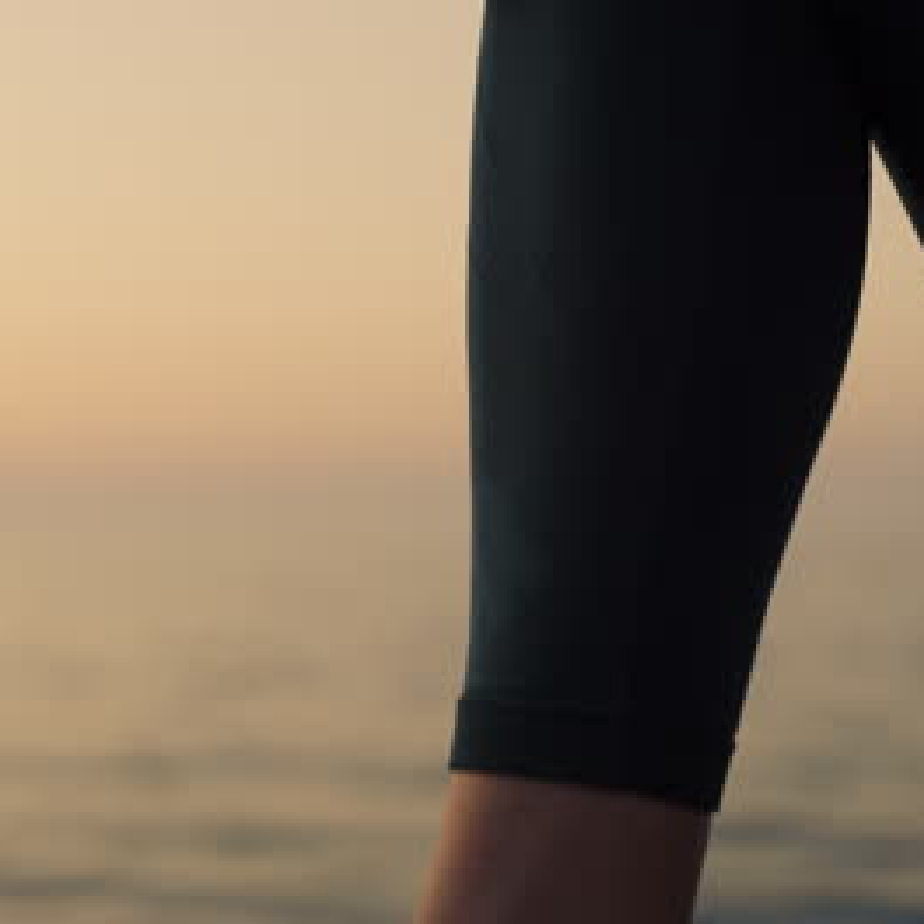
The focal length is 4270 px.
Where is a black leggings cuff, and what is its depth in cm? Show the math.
Location: (589, 750)
Edges: (456, 729), (726, 775)
Size in pixels = sqrt((726 - 456)^2 + (775 - 729)^2) = 274 px
True size: about 8.3 cm
Depth = focal length * true size / size in pixels = 4270 * 8.3 / 274 = 129.3 cm
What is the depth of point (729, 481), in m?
1.299
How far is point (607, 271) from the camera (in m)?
1.287
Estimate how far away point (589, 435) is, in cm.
128.7
